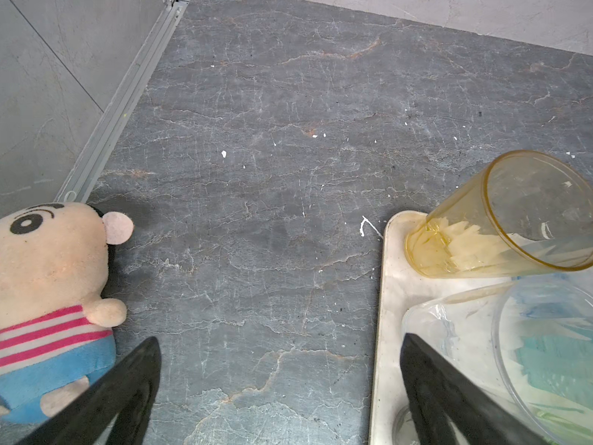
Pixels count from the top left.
### Which one is more in the foreground, the plush doll at (x=31, y=278) or the spot at (x=376, y=418)?
The plush doll at (x=31, y=278) is closer.

### So how far away from us is the spot at (x=327, y=45) in this picture?
Roughly 404 millimeters.

### Calculate the distance from the plush doll at (x=31, y=278) to the spot at (x=376, y=418).
That's roughly 325 millimeters.

### For the spot at (x=354, y=134) and the spot at (x=199, y=369), how much farther from the camera is the first?
103 millimeters behind.

### Give the depth of the spot at (x=285, y=170) relative to the camera.
I'd say 329 millimeters.

### What distance separates the spot at (x=378, y=385) from the camera?
I'd say 262 millimeters.

